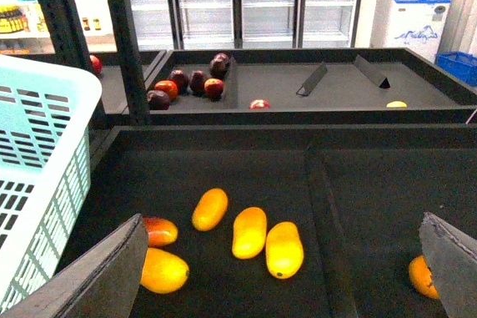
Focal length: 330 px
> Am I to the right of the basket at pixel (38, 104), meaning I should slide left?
yes
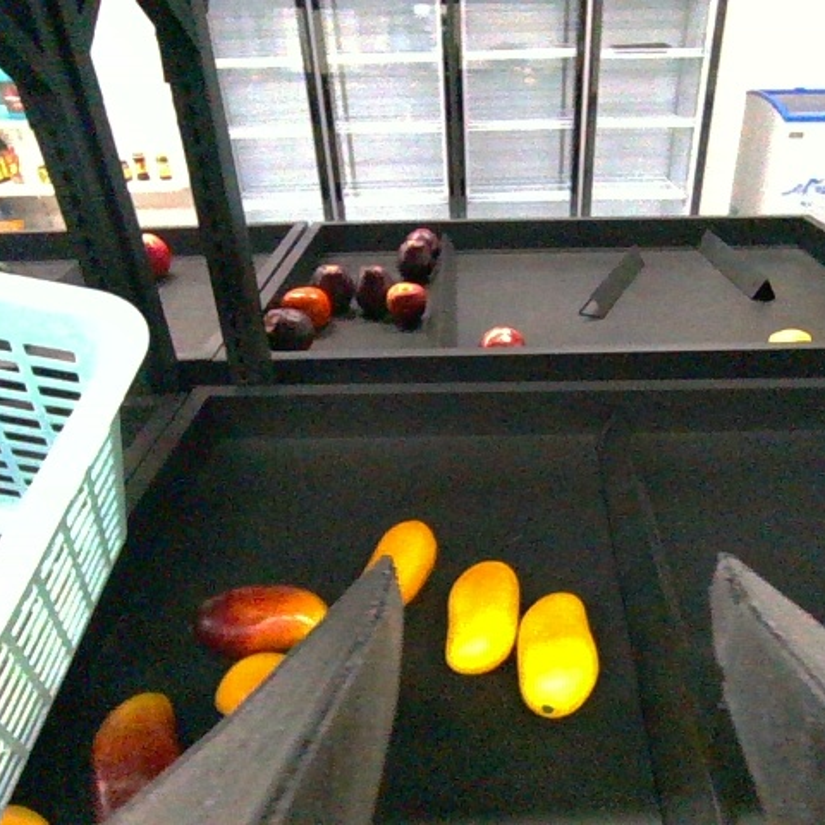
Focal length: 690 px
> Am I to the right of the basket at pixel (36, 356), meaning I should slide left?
yes
